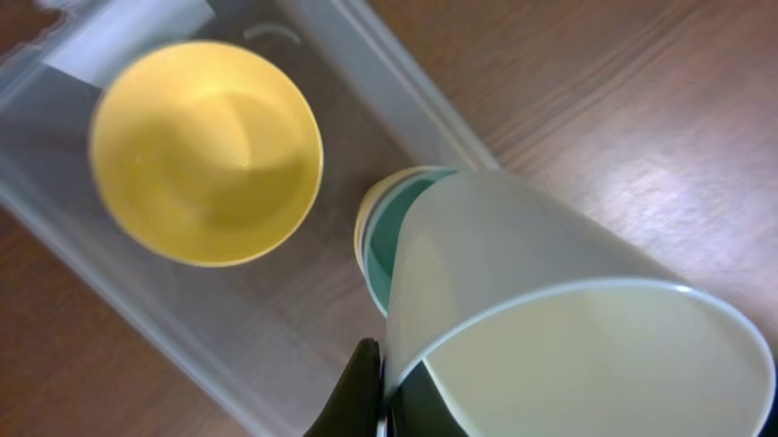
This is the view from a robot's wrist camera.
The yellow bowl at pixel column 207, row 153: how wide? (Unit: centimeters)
12.2 cm
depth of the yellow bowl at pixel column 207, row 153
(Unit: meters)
0.256 m
